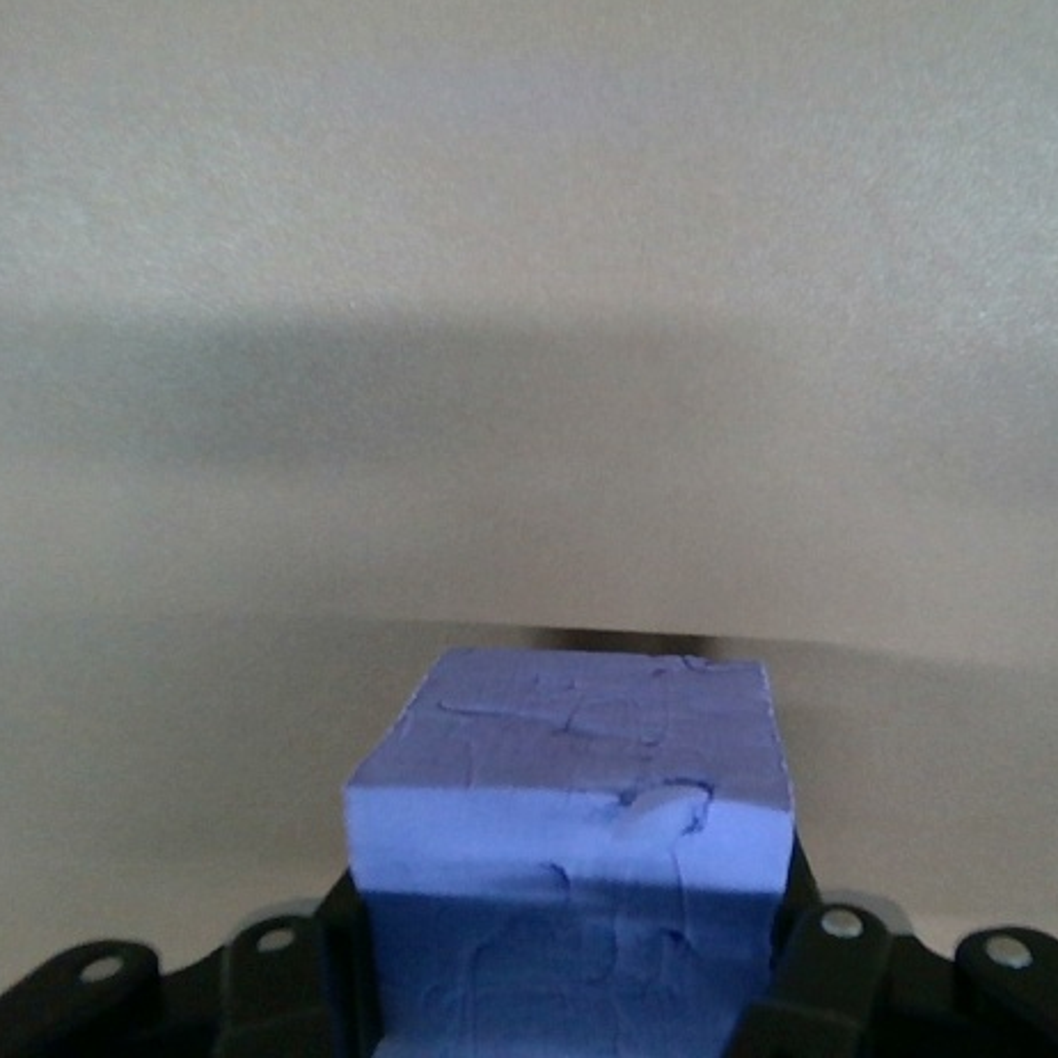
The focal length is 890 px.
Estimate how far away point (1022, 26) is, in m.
0.161
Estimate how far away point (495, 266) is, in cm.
17.6
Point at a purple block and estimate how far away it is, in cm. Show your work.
Position in the image: (573, 818)
Opposite edges: (351, 854), (788, 854)
Span in the image = 788 - 351 = 437 px
Real span: about 5.9 cm
Distance from the camera = focal length * real span / span in the image = 890 * 5.9 / 437 = 12.0 cm
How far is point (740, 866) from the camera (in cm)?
11.7
